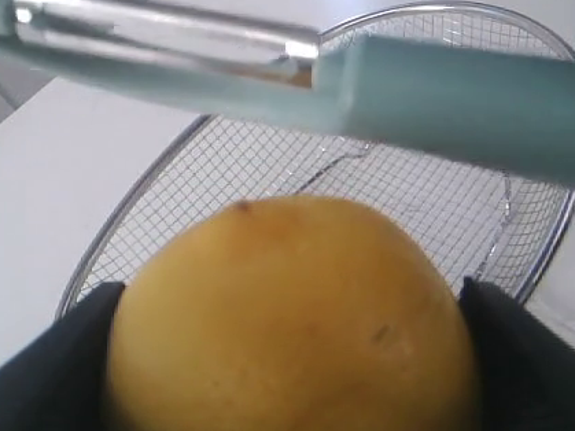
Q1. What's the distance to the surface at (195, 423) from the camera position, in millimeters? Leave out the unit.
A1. 86

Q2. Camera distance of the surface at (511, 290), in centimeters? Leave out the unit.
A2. 33.1

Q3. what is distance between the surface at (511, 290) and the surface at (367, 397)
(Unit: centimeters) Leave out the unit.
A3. 26.4

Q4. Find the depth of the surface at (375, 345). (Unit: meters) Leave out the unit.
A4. 0.089

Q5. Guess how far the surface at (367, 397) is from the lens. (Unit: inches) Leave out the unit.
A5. 3.4

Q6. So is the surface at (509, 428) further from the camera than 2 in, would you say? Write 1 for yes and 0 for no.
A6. 1

